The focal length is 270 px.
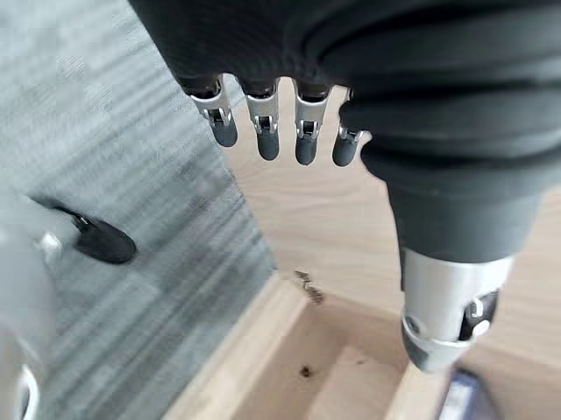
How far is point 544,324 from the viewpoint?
27.9 cm

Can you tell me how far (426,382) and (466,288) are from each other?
15.04 inches

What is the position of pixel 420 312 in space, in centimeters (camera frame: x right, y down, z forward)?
(3.8, 2.5, 7.9)

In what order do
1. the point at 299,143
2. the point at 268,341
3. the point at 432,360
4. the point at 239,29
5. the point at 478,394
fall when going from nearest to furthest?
the point at 239,29 < the point at 432,360 < the point at 299,143 < the point at 478,394 < the point at 268,341

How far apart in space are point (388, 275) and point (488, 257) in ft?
1.229

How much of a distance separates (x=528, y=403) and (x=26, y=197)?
2.670 ft

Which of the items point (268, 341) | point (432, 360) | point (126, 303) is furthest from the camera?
point (268, 341)

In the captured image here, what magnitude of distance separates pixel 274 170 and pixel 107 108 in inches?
13.28

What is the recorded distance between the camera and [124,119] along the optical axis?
0.529m

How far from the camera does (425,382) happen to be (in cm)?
36.5

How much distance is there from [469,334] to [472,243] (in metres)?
0.031

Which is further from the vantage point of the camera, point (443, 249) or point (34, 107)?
point (34, 107)

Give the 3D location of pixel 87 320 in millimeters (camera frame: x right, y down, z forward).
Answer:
(-374, 177, 510)

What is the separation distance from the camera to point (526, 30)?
40 millimetres

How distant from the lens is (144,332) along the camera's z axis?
1.860 feet

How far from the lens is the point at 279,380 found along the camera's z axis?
672 millimetres

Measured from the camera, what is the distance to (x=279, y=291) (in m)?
0.674

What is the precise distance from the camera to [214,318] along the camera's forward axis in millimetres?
648

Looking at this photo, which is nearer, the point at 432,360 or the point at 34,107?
the point at 432,360

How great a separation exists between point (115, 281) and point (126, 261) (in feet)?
0.145

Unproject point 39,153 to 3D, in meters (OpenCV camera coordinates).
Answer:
(-0.420, -0.123, 0.459)

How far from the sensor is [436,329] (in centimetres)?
7.8

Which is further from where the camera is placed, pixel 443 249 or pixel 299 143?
pixel 299 143
